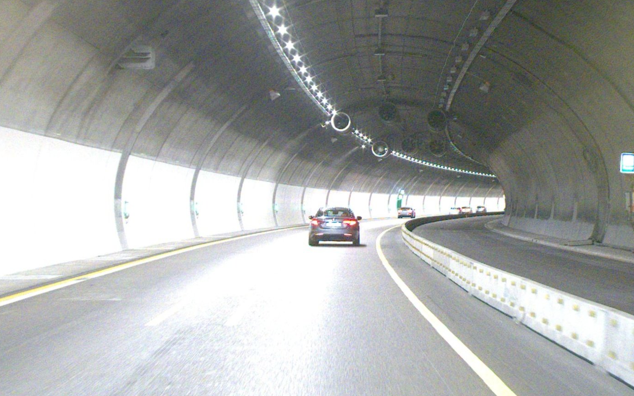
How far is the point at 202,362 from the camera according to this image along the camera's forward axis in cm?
1486

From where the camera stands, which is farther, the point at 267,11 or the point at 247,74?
the point at 247,74

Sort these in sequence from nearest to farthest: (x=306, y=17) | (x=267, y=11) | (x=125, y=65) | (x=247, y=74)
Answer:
(x=125, y=65) → (x=267, y=11) → (x=306, y=17) → (x=247, y=74)

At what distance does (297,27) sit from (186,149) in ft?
30.5

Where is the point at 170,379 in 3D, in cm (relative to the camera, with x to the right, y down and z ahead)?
(-125, 154, 1344)

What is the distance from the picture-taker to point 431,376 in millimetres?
13799

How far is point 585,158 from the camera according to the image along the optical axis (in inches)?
2682

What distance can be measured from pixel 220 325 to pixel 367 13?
119ft

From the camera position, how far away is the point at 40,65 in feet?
102

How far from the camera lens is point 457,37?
60.4 metres

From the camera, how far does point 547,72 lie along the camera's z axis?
2290 inches

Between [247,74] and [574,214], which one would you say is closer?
[247,74]

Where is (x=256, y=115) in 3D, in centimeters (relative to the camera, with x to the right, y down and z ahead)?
(-276, -373, 7167)

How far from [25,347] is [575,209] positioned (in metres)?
60.2

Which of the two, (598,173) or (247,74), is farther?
(598,173)

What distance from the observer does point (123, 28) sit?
35.3m

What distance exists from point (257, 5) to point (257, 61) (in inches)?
457

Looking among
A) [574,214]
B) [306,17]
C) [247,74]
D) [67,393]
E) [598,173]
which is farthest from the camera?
[574,214]

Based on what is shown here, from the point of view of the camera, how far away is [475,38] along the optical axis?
59.7 meters

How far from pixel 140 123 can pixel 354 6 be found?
958 centimetres

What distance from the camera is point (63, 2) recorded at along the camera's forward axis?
2918 centimetres

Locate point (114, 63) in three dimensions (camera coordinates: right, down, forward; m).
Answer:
(-4.79, -3.16, 37.33)

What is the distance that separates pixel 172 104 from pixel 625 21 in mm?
15540
